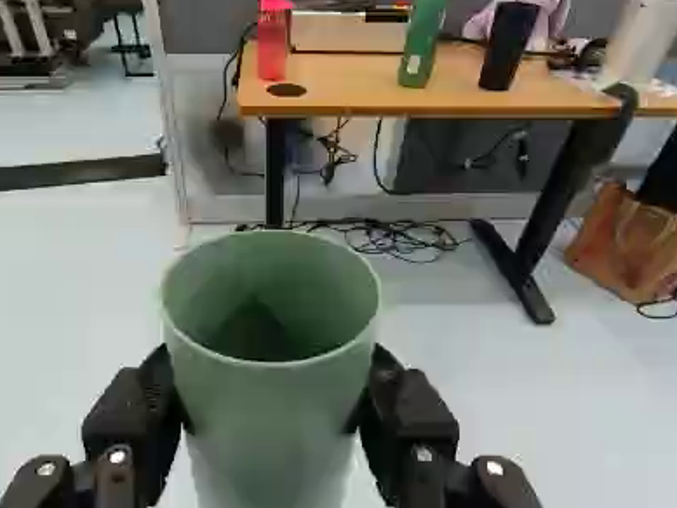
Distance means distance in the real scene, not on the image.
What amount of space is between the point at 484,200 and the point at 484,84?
860 mm

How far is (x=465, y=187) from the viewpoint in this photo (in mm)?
1766

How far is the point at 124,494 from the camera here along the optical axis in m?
0.100

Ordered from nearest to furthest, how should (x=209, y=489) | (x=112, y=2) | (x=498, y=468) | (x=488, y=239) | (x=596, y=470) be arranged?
(x=498, y=468) < (x=209, y=489) < (x=596, y=470) < (x=488, y=239) < (x=112, y=2)

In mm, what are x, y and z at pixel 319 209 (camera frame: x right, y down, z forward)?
(-84, -181, 1718)

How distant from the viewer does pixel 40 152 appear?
202.7 centimetres

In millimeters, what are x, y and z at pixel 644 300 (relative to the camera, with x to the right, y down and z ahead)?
(1013, 159, 1549)

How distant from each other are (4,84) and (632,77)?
3.670 meters

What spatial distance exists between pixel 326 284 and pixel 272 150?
94.9cm

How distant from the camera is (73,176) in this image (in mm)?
1853

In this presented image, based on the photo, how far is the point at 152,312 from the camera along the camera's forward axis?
4.032 feet

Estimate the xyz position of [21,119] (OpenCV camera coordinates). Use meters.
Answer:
(-1.974, -0.854, 2.356)

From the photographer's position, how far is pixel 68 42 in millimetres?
2690

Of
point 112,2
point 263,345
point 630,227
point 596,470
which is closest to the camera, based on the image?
point 263,345

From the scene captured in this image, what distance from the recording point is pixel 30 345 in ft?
3.522

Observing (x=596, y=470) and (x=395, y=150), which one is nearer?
(x=596, y=470)

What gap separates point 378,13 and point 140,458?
128.0cm

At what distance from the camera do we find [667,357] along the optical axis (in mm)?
1377

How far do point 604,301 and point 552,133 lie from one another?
628 mm

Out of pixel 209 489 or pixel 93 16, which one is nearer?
pixel 209 489

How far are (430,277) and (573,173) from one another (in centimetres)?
52.8

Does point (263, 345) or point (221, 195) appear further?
point (221, 195)

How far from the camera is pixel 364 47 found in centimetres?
121.1
